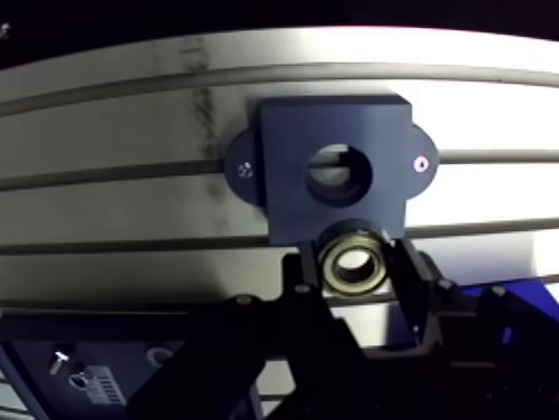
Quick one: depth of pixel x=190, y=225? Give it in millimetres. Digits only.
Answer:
254
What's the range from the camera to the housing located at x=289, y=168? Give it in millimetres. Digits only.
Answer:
213
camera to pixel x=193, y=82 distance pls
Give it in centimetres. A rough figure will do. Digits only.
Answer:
22
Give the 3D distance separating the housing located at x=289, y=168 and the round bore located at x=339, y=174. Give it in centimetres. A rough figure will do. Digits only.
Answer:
4
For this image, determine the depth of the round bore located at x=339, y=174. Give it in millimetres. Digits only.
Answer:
239
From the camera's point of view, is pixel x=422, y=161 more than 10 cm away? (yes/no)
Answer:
Yes
